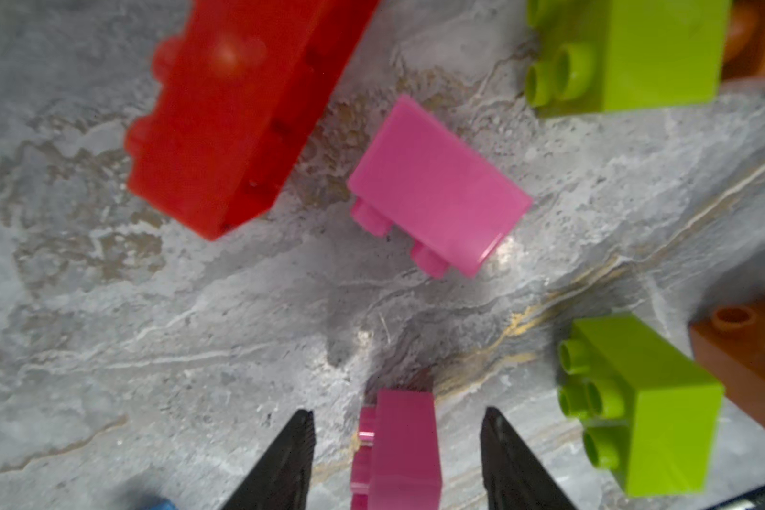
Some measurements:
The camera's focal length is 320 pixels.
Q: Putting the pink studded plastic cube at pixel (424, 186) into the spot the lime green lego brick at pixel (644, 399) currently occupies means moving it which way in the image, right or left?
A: right
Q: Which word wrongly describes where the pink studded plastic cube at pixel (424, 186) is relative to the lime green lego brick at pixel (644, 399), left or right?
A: right
